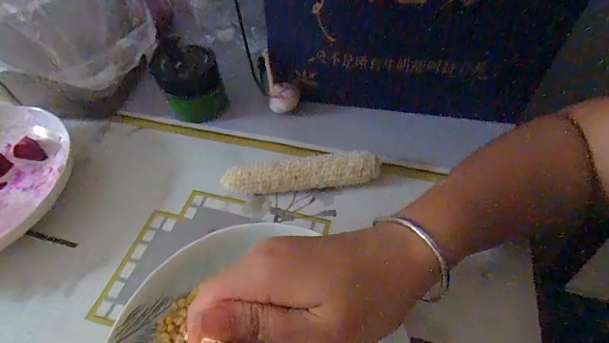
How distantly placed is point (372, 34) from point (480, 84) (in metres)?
0.137

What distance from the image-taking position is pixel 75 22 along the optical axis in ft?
1.100

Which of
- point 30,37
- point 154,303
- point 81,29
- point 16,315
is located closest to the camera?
point 154,303

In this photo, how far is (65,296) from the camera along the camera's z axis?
0.279 metres

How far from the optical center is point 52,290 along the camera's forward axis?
283 mm

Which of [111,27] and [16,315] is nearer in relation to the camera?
[16,315]

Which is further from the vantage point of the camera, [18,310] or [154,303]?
[18,310]

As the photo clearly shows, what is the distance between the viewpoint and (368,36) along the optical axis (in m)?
0.327

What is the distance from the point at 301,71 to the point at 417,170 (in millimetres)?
175

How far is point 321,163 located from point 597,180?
223mm

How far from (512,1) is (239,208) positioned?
12.09 inches

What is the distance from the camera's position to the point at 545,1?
0.948 ft

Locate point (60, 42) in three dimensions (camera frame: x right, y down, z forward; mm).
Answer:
(-239, -127, 323)

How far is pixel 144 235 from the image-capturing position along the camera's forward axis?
1.034 ft

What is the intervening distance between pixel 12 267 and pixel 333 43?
373 mm

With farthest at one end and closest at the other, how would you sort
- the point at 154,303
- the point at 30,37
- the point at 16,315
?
the point at 30,37 > the point at 16,315 > the point at 154,303

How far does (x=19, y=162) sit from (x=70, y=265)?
0.157m

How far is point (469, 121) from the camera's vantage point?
401mm

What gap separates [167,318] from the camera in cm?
24.4

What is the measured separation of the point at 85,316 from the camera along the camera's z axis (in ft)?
0.885

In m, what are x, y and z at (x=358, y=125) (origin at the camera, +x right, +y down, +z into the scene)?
(0.070, -0.060, 0.435)

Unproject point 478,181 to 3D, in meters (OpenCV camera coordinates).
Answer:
(0.157, 0.009, 0.303)

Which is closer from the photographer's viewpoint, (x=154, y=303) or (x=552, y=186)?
(x=154, y=303)
